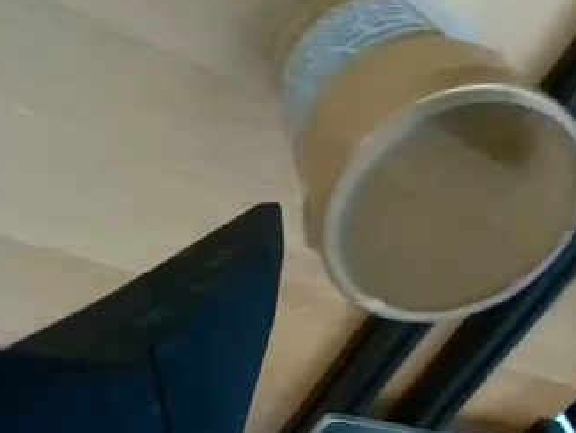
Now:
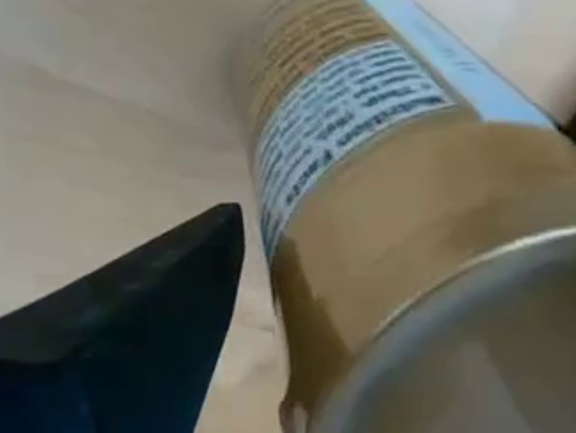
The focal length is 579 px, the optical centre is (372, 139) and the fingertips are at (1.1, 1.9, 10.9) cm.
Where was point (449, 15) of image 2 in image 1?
out of view
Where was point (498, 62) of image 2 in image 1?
[482, 32]
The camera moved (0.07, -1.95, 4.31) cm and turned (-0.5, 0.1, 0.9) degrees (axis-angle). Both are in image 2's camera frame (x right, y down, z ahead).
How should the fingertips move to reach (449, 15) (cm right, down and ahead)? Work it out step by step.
Same point in image 1: out of view, so can't triangulate
Estimated depth ~ 16.9 cm
Right of the camera = (x - centre x) * depth / focal length = (449 - 372) * 16.9 / 579 = 2.2 cm
Down from the camera = (y - centre y) * depth / focal length = (15 - 139) * 16.9 / 579 = -3.6 cm
Offset = (right, down, depth) - fingertips = (2.2, -3.6, 16.9) - (1.1, 1.9, 10.9) = (1.1, -5.5, 6.0) cm
Would the fingertips close on that exact spot? no
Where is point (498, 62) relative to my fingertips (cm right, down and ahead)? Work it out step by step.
Same point in image 1: (482, 32)
Lens distortion: small
Corrected for the turn = (482, 32) rotated by (0.5, -0.1, -0.9) degrees = (479, 25)
Disparity in y = 25 - 62 = -37 px
Pixels from centre = 25 - 139 = -114 px
Depth = (focal length * move down - pixels from centre * move ahead) / disparity = (579 * (-1.95) - (-114) * 4.31) / (-37) = (-1129.05 - (-491.34)) / (-37) = -637.71 / (-37) = 17.2 cm
Right of the camera = (x - centre x) * depth / focal length = (498 - 372) * 17.2 / 579 = 3.7 cm
Down from the camera = (y - centre y) * depth / focal length = (62 - 139) * 17.2 / 579 = -2.3 cm
Offset = (right, down, depth) - fingertips = (3.7, -2.3, 17.2) - (1.1, 1.9, 10.9) = (2.6, -4.2, 6.3) cm
Would the fingertips close on that exact spot? no
